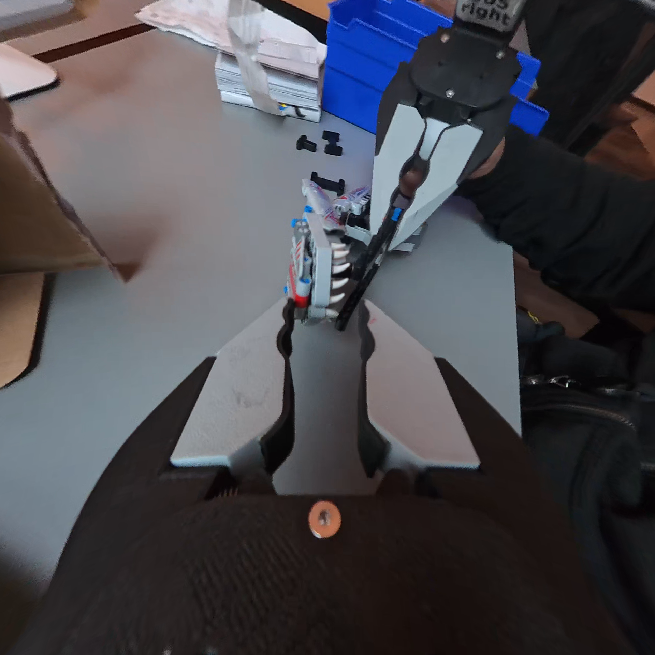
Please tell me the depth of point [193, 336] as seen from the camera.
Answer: ~0.198 m
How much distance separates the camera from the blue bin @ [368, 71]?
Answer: ~0.344 m
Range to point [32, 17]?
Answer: ~0.226 m
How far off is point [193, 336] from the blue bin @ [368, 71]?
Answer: ~0.388 m
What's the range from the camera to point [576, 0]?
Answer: ~0.760 m
